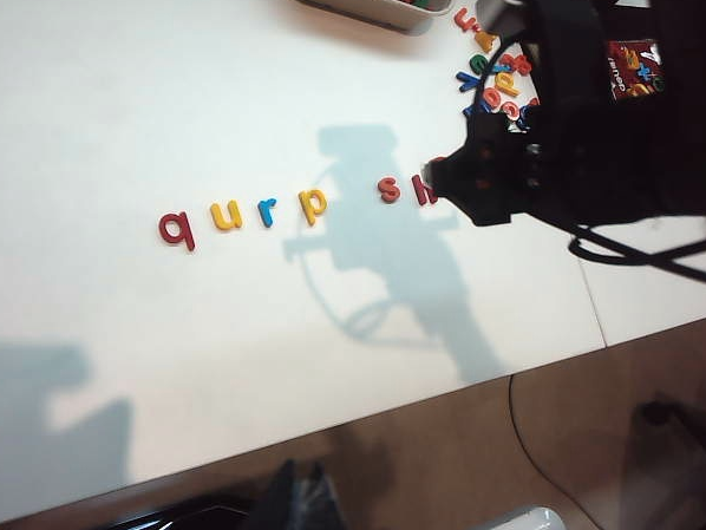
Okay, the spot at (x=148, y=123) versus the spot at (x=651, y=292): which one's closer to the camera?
The spot at (x=148, y=123)
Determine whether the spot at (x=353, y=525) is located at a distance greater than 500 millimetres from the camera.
Yes
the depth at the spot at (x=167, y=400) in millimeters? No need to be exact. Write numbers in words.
Three hundred ninety-eight millimetres
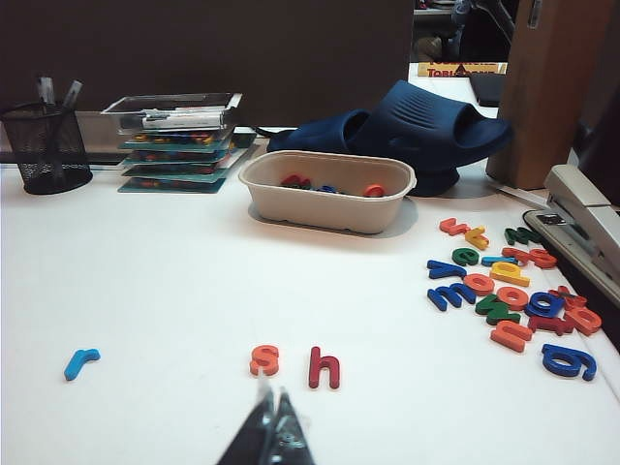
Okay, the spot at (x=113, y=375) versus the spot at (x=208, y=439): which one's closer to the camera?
The spot at (x=208, y=439)
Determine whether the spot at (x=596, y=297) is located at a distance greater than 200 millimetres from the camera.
Yes
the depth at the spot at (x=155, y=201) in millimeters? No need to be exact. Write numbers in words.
Five hundred thirty-eight millimetres
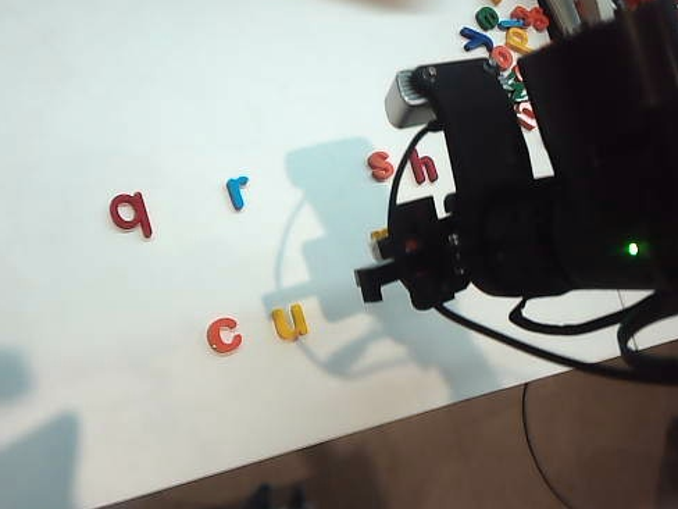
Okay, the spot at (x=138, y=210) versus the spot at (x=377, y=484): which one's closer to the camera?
The spot at (x=138, y=210)
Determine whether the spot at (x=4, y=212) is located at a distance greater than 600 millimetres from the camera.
No
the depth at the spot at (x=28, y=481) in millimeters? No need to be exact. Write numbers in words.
Three hundred sixty-nine millimetres
